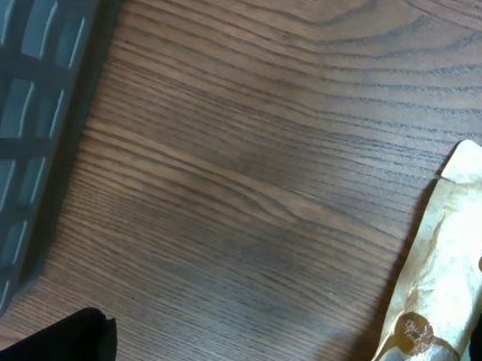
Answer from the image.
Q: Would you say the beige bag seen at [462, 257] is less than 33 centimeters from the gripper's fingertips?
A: yep
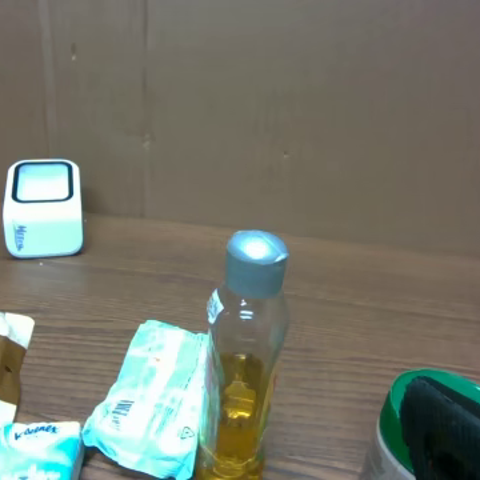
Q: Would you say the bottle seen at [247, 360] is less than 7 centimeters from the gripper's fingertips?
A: nope
